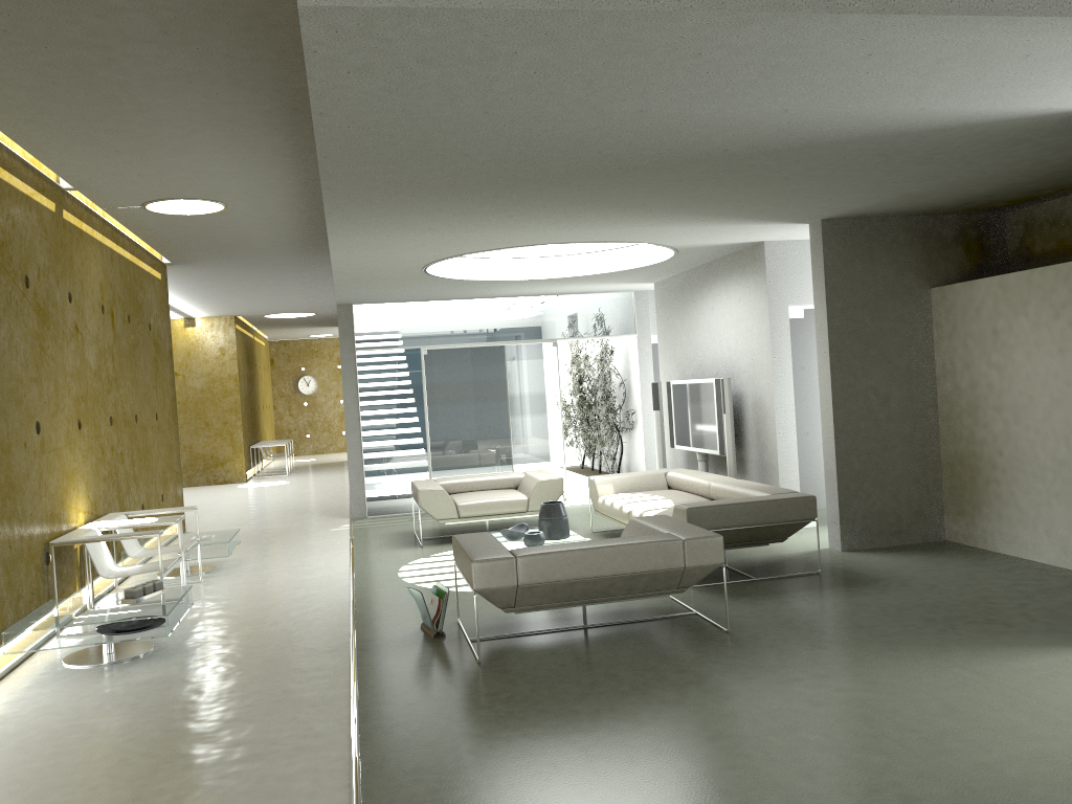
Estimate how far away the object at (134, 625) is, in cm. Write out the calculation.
Endpoints: (111, 629), (157, 622)
Real size ≈ 28.9 cm
Size in pixels = sqrt((157 - 111)^2 + (629 - 622)^2) = 47 px
Focal length ≈ 930 px
Depth = focal length * real size / size in pixels = 930 * 28.9 / 47 = 571.9 cm
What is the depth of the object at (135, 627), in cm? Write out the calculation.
Endpoints: (96, 630), (165, 622)
Real size ≈ 42.4 cm
Size in pixels = sqrt((165 - 96)^2 + (630 - 622)^2) = 69 px
Depth = focal length * real size / size in pixels = 930 * 42.4 / 69 = 571.5 cm
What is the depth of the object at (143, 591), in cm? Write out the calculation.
Endpoints: (119, 599), (163, 584)
Real size ≈ 30.3 cm
Size in pixels = sqrt((163 - 119)^2 + (599 - 584)^2) = 46 px
Depth = focal length * real size / size in pixels = 930 * 30.3 / 46 = 612.6 cm
